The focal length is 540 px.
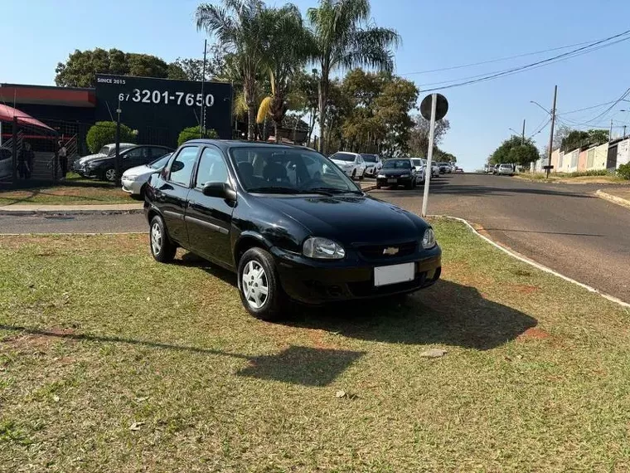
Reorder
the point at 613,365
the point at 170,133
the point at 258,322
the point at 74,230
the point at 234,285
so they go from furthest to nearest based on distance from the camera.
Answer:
the point at 170,133 → the point at 74,230 → the point at 234,285 → the point at 258,322 → the point at 613,365

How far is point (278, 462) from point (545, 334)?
9.10 feet

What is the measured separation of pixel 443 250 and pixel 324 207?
351 cm

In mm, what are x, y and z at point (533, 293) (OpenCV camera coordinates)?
(2286, 594, 5680)

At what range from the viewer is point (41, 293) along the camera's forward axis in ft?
17.0

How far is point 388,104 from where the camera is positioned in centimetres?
5050

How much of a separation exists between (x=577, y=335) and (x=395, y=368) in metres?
1.74

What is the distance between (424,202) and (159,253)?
226 inches

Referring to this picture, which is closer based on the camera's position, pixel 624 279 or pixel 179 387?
pixel 179 387

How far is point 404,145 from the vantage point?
60438 mm

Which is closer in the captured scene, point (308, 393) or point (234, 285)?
point (308, 393)

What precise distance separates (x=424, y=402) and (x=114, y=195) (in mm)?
14791

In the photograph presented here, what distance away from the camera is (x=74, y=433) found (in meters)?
2.78

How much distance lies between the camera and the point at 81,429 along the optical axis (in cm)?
282

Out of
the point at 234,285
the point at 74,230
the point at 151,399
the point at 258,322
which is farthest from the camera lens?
the point at 74,230

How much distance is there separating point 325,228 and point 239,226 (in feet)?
3.01

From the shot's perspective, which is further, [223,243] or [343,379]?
[223,243]

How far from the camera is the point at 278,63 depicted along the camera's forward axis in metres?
22.4

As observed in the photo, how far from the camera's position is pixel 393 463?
262 cm

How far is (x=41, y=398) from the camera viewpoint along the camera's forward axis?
3.12 m

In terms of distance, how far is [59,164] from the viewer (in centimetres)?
2028

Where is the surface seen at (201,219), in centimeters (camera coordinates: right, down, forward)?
(-117, -17, 557)

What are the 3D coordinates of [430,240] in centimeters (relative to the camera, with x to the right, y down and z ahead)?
(105, 3, 491)
